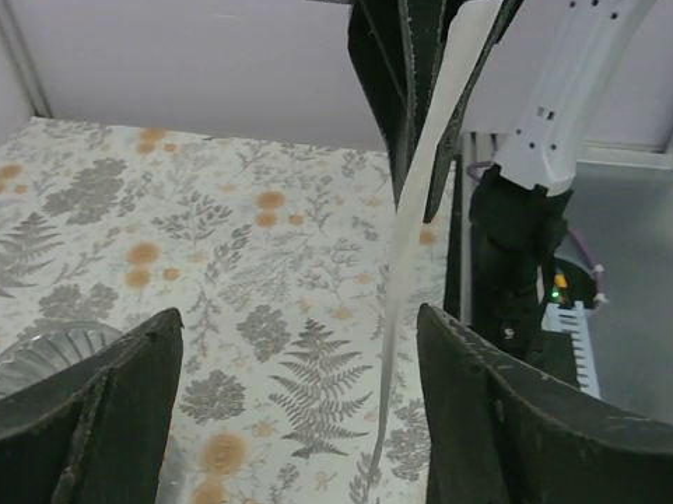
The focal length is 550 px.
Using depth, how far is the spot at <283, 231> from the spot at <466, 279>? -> Roughly 9.1in in a straight line.
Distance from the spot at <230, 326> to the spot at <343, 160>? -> roughly 13.1in
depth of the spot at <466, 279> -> 24.9in from the camera.
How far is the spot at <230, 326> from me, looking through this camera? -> Close to 22.9in.
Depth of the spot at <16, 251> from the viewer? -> 26.1in.
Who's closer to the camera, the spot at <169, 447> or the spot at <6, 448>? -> the spot at <6, 448>
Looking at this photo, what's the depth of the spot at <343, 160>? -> Its depth is about 31.7in.
